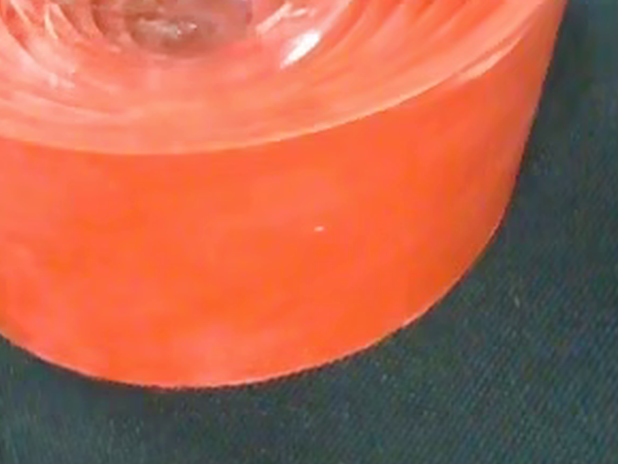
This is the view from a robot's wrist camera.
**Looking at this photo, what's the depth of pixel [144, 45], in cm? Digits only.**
15.4

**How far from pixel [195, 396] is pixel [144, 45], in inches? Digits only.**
1.8

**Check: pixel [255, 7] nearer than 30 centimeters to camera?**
Yes

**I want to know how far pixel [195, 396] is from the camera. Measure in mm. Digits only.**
166

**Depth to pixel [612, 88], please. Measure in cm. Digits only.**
19.7

